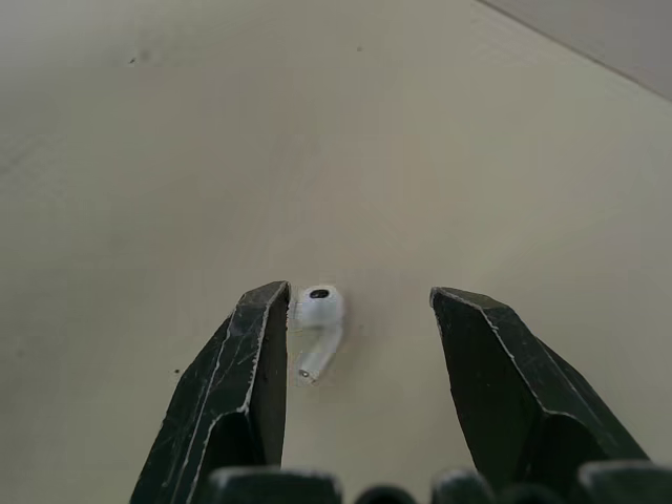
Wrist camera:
Operator: dist the spot at pixel [130, 57] to the earbud seen at [317, 316]? Give it in inches. Leave out the unit.
Robot: 5.3
Operator: The earbud seen at [317, 316] further away than the spot at pixel [446, 355]? Return a boolean.
Robot: true
Operator: Range to the spot at pixel [333, 368]? Give it in inches. Leave out the unit.
Robot: 4.2
